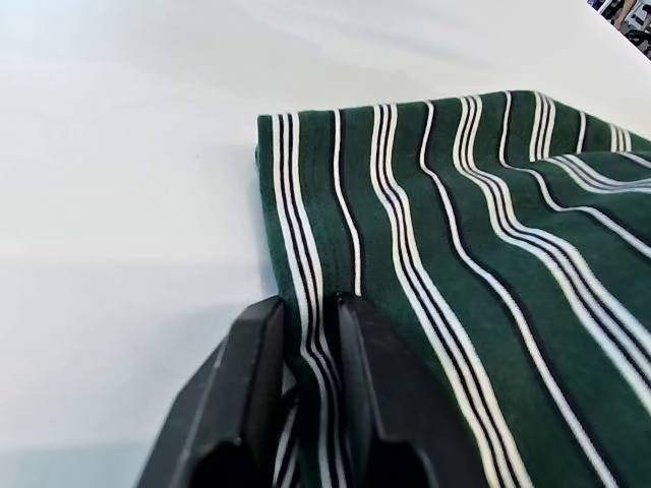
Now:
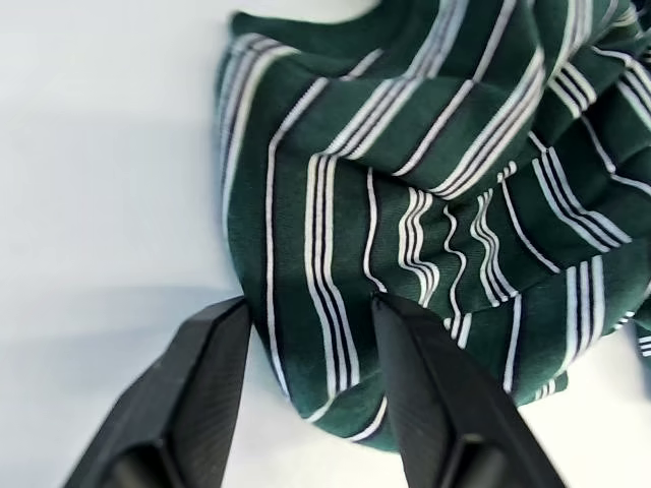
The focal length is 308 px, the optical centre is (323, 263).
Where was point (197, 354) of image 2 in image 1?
on the gripper
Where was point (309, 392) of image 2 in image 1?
moved
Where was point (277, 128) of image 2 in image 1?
moved
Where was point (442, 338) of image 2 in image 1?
on the gripper
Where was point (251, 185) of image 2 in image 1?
moved
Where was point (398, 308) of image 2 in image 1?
on the gripper
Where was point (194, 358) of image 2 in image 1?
on the gripper
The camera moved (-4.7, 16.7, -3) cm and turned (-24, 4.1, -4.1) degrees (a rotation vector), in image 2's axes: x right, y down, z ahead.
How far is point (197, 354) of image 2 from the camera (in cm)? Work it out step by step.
Same point in image 1: it moves with the camera, so can't triangulate
Depth ≈ 6.6 cm
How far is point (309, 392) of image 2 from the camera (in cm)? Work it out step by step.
Same point in image 1: it moved, so can't triangulate
Depth ≈ 9.6 cm
